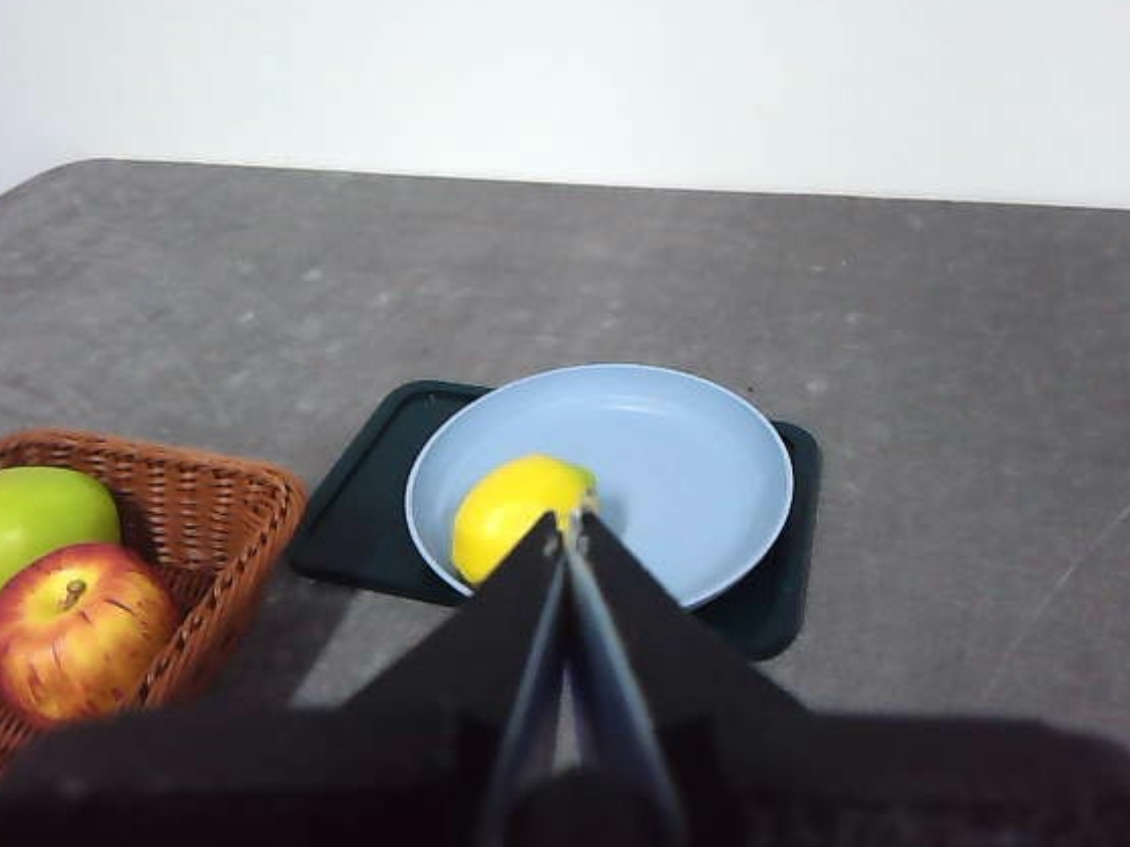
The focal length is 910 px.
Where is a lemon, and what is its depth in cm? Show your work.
Position in the image: (504, 504)
Edges: (453, 547), (577, 467)
Size in the image = sqrt((577 - 453)^2 + (547 - 467)^2) = 148 px
Physical size: about 6.9 cm
Depth = focal length * physical size / size in the image = 910 * 6.9 / 148 = 42.4 cm
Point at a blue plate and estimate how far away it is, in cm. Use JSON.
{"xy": [688, 461], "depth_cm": 50.2}
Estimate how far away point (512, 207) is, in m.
0.810
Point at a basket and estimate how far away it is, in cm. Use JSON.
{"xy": [213, 518], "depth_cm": 45.6}
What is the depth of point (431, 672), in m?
0.085
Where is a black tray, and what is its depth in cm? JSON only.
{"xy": [352, 538], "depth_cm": 48.1}
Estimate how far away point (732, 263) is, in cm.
69.8
